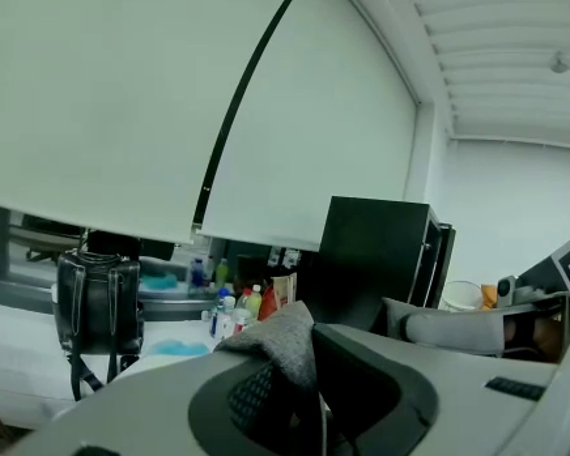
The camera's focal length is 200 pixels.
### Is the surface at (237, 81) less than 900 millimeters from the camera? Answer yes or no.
Yes.

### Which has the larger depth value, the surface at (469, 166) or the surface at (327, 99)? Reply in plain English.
The surface at (469, 166) sits farther back.

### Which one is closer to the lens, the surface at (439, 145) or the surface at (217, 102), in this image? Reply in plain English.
The nearer one is the surface at (217, 102).

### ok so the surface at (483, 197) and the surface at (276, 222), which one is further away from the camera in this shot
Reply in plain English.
The surface at (483, 197) lies farther out.

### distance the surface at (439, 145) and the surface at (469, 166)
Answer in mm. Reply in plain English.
That's roughly 716 millimeters.

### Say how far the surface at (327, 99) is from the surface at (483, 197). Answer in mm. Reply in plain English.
It's about 2518 millimeters.

